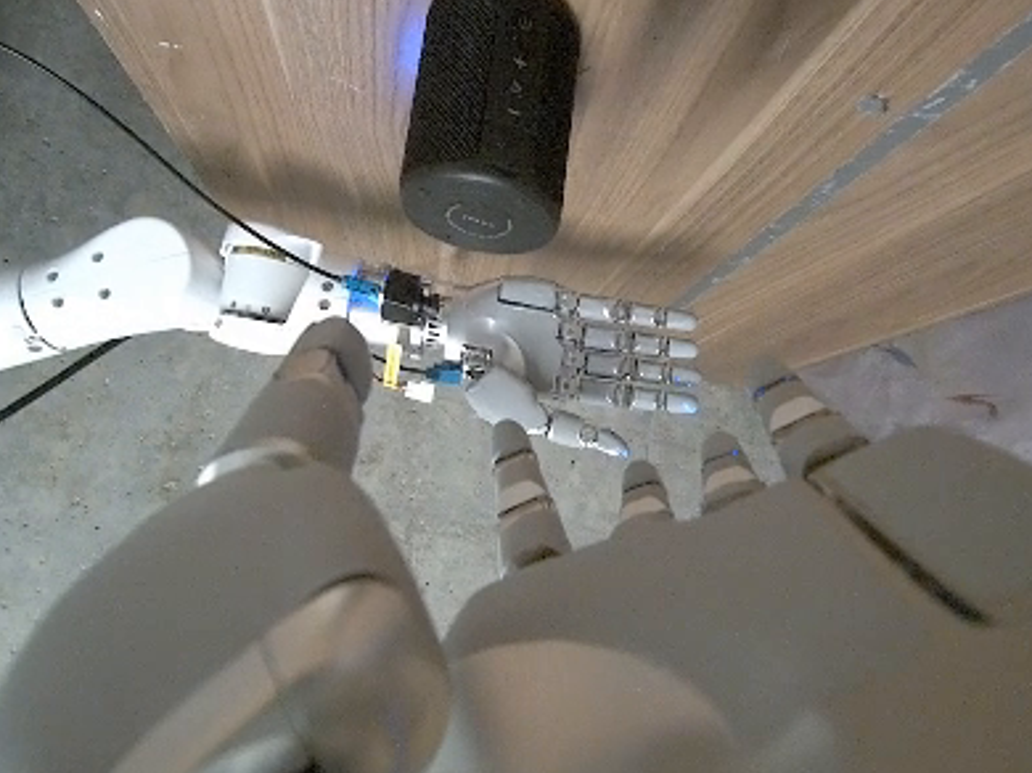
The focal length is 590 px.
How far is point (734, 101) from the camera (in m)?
0.334
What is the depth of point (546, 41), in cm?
26.9
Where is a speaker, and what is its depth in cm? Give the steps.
Pixel: (501, 35)
Opposite edges: (415, 99), (569, 122)
Size in the image = sqrt((569 - 415)^2 + (122 - 99)^2) = 156 px
True size: about 7.1 cm
Distance = focal length * true size / size in the image = 590 * 7.1 / 156 = 26.9 cm
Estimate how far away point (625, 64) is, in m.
0.318
